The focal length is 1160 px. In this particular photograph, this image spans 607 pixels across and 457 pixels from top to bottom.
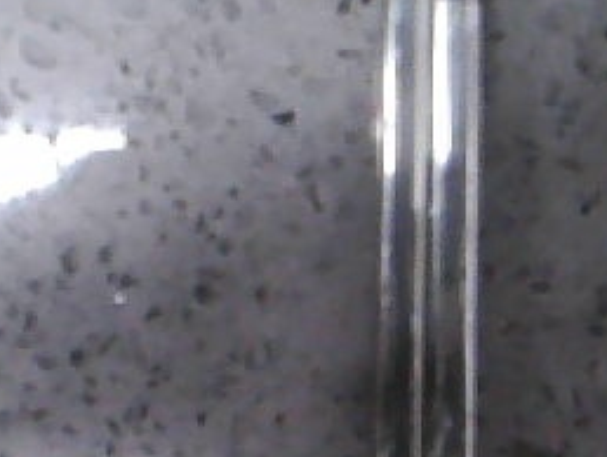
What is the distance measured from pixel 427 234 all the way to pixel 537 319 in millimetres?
17

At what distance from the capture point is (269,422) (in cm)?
13.7

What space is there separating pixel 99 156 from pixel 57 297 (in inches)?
0.68

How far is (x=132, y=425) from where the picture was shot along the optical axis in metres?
0.137

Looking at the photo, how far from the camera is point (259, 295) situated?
13.3cm

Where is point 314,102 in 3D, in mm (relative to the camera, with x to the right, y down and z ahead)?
(1, -14, 128)

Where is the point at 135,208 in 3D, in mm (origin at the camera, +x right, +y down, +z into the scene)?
(-19, -2, 130)

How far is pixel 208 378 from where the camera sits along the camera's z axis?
136 mm

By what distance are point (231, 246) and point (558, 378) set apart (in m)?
0.042

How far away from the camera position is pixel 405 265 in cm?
13.3

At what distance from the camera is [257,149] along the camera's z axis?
0.423 ft

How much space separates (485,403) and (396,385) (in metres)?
0.011

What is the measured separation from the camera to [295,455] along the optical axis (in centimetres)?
13.9

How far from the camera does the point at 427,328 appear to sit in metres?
0.135

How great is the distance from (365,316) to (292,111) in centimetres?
2.5

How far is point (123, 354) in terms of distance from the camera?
0.134 meters

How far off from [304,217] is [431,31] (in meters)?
0.025

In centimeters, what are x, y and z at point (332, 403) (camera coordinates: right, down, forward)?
(0.4, 2.1, 13.7)
